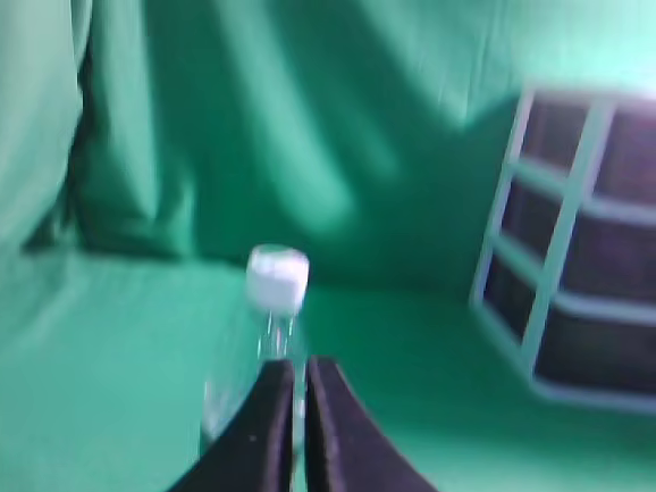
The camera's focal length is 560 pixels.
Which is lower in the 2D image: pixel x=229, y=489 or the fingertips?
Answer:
Pixel x=229, y=489.
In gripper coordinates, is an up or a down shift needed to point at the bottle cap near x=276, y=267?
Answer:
Down.
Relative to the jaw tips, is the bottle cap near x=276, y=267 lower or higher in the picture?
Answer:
Higher.
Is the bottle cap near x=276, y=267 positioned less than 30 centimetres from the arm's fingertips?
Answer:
Yes.
